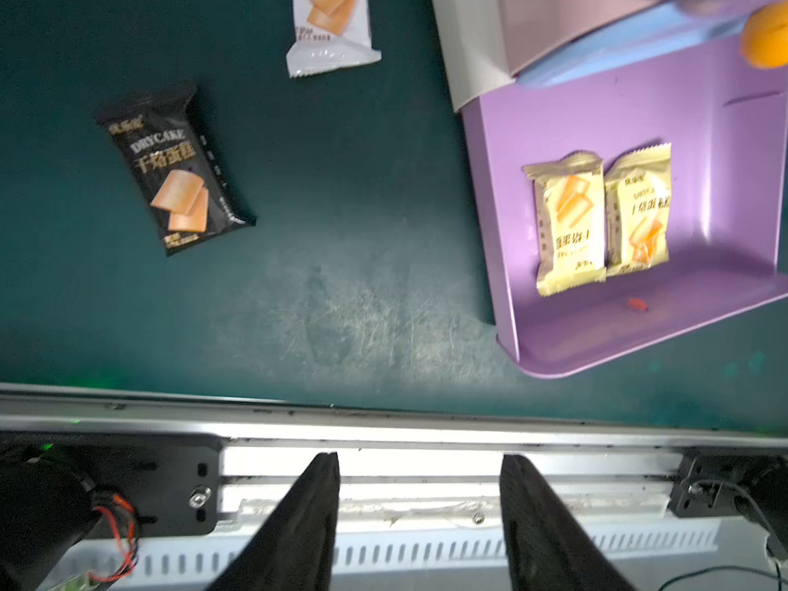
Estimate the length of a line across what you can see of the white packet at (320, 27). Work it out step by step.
Actual size ≈ 4.2 cm
Opposite edges: (295, 32), (368, 18)
Size in pixels = √((368 - 295)² + (32 - 18)²) = 74 px
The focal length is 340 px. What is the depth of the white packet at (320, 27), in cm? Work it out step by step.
Depth = focal length × actual size / size in pixels = 340 × 4.2 / 74 = 19.3 cm
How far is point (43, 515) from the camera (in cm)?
19.4
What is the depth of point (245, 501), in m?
0.246
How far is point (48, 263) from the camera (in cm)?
19.9
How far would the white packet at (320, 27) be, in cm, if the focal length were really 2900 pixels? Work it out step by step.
Depth = focal length × actual size / size in pixels = 2900 × 4.2 / 74 = 164.6 cm
